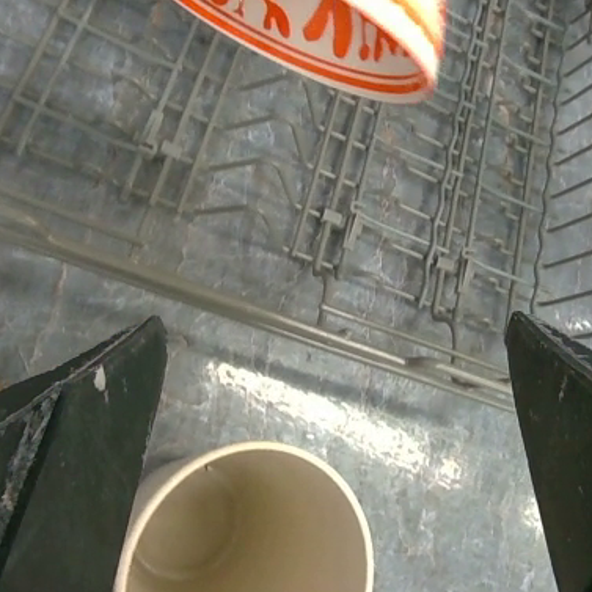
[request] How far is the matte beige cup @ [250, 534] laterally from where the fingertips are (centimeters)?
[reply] Left 4.5cm.
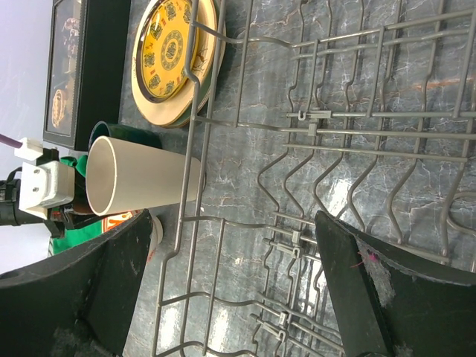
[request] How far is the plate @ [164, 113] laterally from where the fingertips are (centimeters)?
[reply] Left 9.6cm.
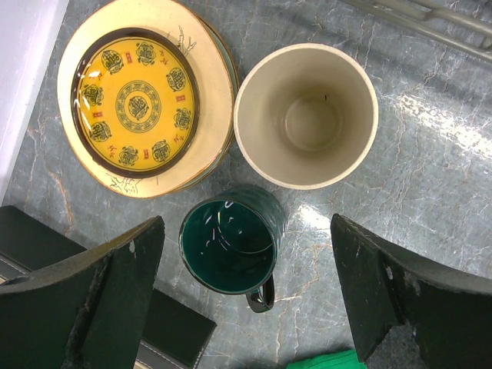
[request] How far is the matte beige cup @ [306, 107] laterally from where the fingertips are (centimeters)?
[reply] Right 5.8cm.
